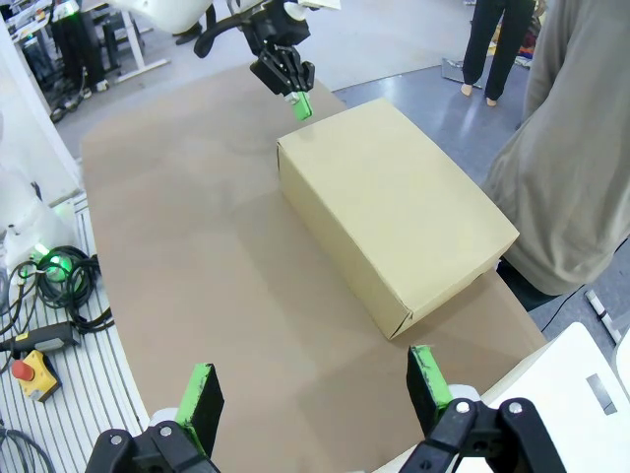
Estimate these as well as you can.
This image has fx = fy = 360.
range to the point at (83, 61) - 79.5 inches
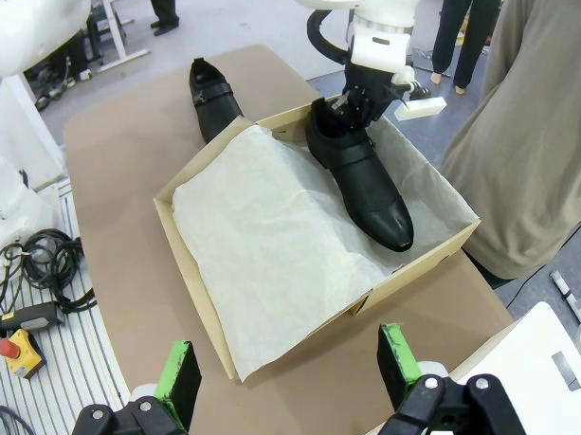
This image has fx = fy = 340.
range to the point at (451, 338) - 18.8 inches
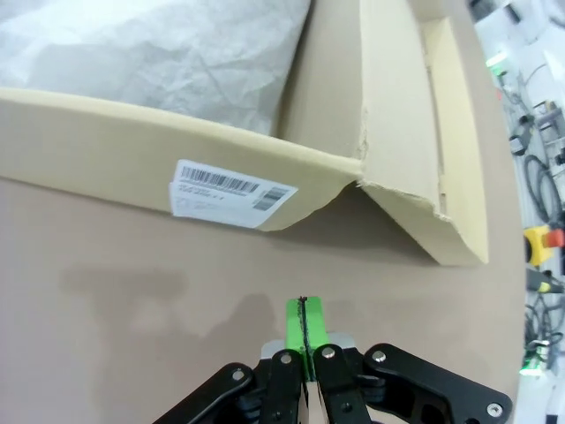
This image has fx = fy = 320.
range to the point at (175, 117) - 3.7 inches
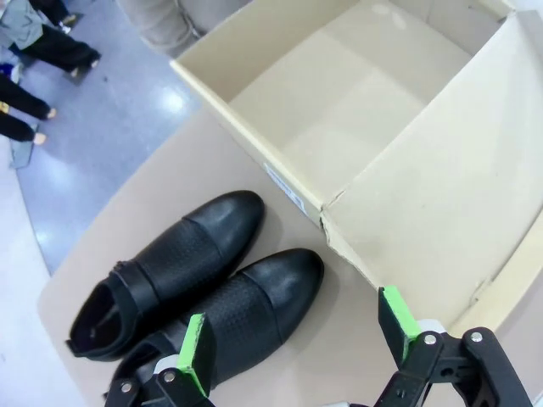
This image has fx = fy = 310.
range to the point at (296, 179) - 8.8 inches
